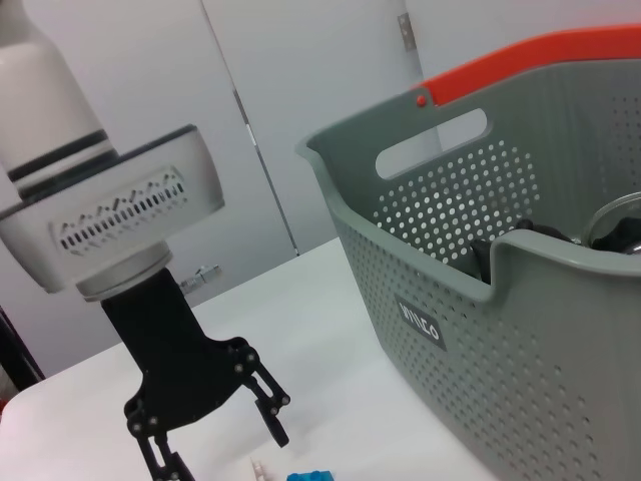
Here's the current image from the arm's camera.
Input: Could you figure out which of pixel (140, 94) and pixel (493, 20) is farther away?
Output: pixel (140, 94)
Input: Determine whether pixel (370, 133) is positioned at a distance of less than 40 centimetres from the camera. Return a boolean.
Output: false
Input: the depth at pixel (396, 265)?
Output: 35.0 centimetres
